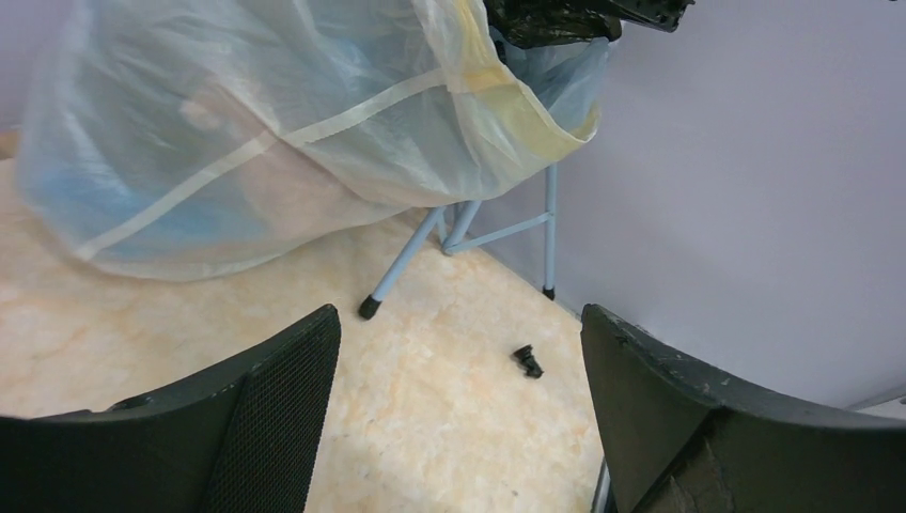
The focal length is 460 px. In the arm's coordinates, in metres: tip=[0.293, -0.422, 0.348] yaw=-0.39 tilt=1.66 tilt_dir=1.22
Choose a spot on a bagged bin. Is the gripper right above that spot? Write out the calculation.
Bagged bin: at (244, 123)
Spot straight below the gripper: below the picture
Error right in the picture ≈ -0.124 m
Error up in the picture ≈ 0.198 m
Picture right, in the arm's axes = (cos(yaw), sin(yaw)) = (cos(-0.39), sin(-0.39)) = (0.925, -0.380)
Picture up, in the arm's axes = (-sin(yaw), cos(yaw)) = (0.380, 0.925)
Move = error right × picture right + error up × picture up = -0.124 × (0.925, -0.380) + 0.198 × (0.380, 0.925) = (-0.039, 0.230) m
New position = tip + move = (0.293, -0.422) + (-0.039, 0.230) = (0.254, -0.192) m
Length of the move = √((-0.039)² + 0.230²) = 0.233 m
Lined up (within 0.02 m)? 0.233 ≥ 0.02, so no
